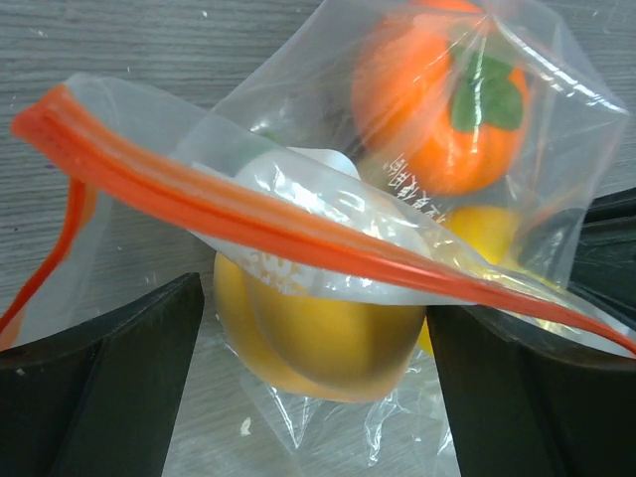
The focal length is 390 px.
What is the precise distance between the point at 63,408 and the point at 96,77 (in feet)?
0.420

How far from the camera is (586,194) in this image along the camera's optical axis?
0.957 ft

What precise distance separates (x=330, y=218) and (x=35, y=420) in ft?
0.236

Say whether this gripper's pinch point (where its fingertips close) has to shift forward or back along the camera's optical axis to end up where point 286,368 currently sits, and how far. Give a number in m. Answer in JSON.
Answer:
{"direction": "back", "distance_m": 0.026}

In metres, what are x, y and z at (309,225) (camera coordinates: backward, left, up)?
(-0.097, 0.002, 0.004)

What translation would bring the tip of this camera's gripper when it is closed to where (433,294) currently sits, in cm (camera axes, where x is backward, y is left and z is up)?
(4.2, -3.4, 0.2)

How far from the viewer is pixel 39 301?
0.477 feet

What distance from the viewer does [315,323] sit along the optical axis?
114 millimetres

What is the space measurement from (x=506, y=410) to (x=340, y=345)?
1.83 inches

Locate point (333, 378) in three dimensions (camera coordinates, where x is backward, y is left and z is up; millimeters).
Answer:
(-118, -5, -42)

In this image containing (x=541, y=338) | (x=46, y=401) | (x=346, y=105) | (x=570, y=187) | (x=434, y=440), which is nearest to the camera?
(x=46, y=401)

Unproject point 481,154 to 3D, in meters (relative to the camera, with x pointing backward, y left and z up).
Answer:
(-0.171, -0.072, 0.038)

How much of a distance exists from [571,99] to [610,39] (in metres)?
0.068

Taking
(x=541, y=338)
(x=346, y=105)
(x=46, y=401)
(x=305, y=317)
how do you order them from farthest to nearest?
(x=346, y=105)
(x=305, y=317)
(x=541, y=338)
(x=46, y=401)

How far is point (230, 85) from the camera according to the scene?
17.1 cm

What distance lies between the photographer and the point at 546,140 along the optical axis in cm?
26.5

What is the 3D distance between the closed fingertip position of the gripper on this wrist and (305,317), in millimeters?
37

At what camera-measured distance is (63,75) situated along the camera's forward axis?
0.470 ft

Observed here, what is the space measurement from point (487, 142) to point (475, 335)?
0.101 meters

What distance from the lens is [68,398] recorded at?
0.069 metres

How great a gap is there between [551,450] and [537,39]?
0.901 feet

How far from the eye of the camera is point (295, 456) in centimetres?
20.0

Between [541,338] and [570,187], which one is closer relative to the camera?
[541,338]

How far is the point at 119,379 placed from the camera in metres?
0.088

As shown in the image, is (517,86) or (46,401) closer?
(46,401)

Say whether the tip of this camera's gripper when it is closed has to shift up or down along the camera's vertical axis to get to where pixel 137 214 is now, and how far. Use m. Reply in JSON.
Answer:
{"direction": "up", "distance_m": 0.028}

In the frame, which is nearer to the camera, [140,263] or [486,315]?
[486,315]
